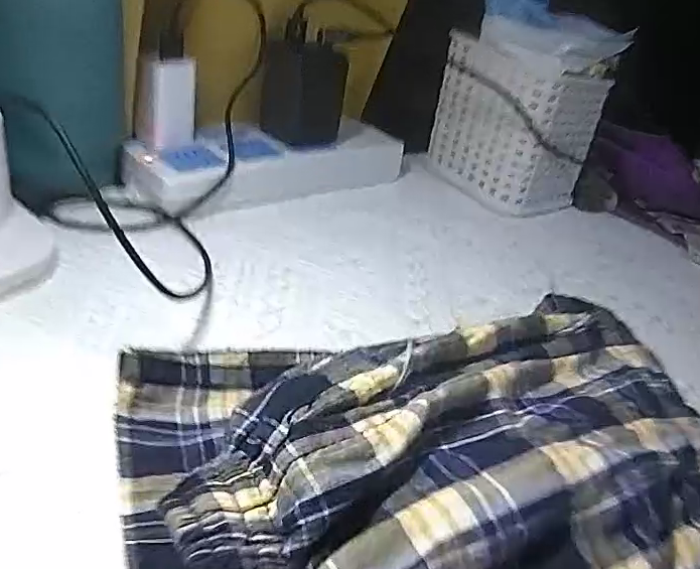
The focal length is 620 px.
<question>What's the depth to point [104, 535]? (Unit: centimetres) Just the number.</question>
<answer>17.6</answer>
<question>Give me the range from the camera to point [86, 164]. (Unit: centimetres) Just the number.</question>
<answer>34.0</answer>
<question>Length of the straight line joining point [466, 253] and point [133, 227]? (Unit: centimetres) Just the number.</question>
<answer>19.9</answer>
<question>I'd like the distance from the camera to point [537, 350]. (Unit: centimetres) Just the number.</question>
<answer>22.6</answer>
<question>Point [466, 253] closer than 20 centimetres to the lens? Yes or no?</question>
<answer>No.</answer>
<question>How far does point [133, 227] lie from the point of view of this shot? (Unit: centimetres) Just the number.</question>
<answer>33.3</answer>
